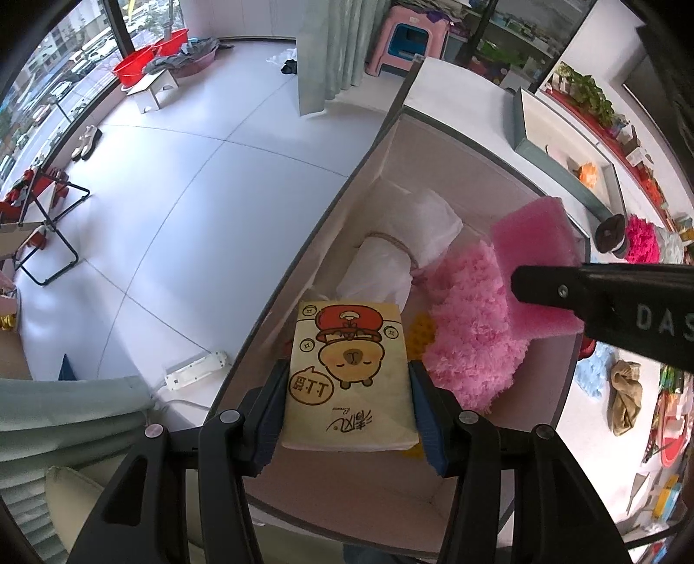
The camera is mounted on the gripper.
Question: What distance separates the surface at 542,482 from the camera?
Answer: The depth is 4.3 centimetres.

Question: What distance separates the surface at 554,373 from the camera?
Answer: The depth is 15.1 centimetres.

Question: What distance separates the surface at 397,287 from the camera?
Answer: The depth is 18.5 centimetres.

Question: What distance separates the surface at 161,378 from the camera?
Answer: The depth is 68.1 centimetres.

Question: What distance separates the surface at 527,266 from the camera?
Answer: The depth is 10.9 centimetres.

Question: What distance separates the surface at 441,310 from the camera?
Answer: The depth is 18.8 centimetres.

